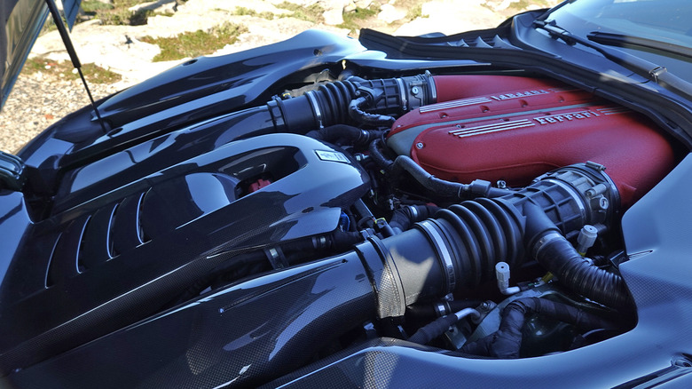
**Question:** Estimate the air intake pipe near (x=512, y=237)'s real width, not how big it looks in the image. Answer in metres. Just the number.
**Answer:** 0.101

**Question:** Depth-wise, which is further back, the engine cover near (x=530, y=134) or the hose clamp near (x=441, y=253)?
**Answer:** engine cover

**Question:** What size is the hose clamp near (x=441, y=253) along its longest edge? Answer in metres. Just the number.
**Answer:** 0.105

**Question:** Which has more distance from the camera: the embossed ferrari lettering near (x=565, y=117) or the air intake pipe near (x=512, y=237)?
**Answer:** embossed ferrari lettering

